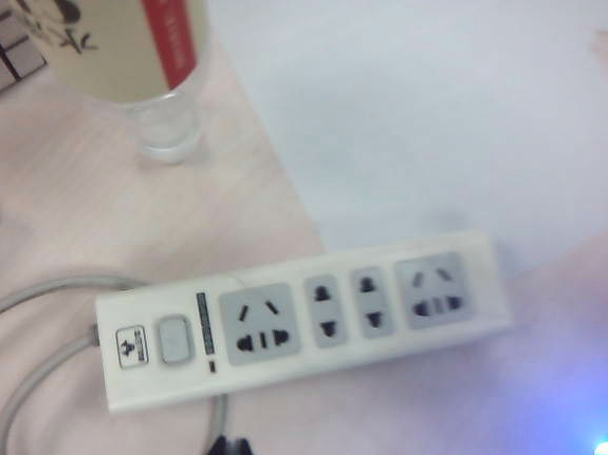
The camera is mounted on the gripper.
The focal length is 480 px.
What's the z-distance of the power strip from the camera? Round it. Don't use digits. -> twenty-two centimetres
Can u tell how long the power strip is
Round it. Don't use digits. -> nineteen centimetres
How much is the width of the power strip? Round it. Don't use digits. -> five centimetres
